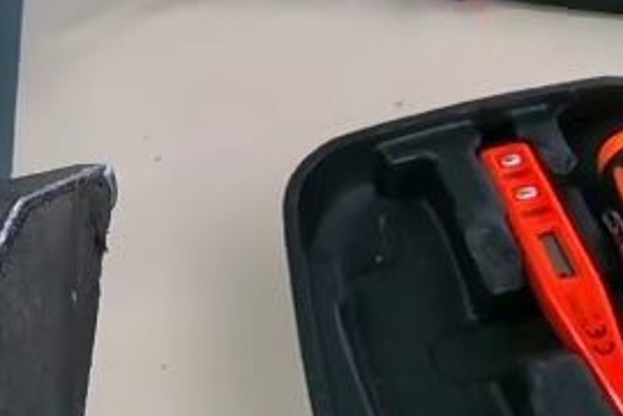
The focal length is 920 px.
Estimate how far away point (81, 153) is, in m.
0.330
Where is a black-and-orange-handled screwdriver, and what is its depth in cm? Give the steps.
Pixel: (564, 278)
Edge pixels: (547, 316), (605, 287)
Size in pixels = √((605 − 547)² + (316 − 287)²) = 65 px
Physical size ≈ 1.9 cm
Distance = focal length × physical size / size in pixels = 920 × 1.9 / 65 = 26.9 cm
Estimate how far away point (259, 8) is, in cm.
38.2
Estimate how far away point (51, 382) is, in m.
0.078
